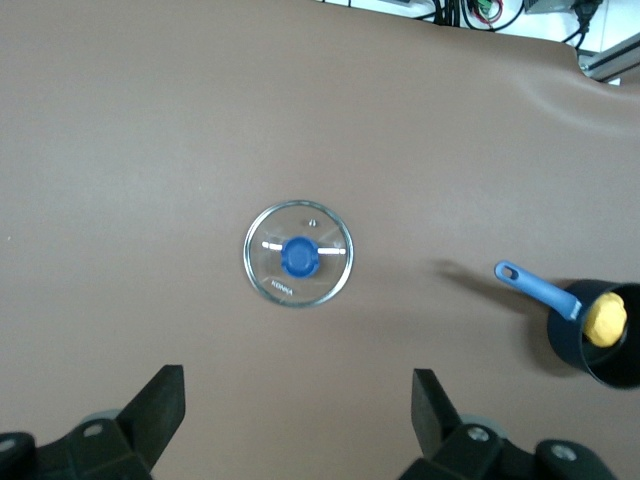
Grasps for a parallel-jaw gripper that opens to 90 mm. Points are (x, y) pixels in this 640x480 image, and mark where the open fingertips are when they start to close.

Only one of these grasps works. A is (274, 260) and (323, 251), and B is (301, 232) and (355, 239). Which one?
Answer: A

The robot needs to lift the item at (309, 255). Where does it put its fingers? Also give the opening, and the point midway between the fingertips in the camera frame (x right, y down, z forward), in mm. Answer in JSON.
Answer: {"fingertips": [[279, 272], [319, 239]], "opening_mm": 80, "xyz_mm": [-37, 18, 600]}

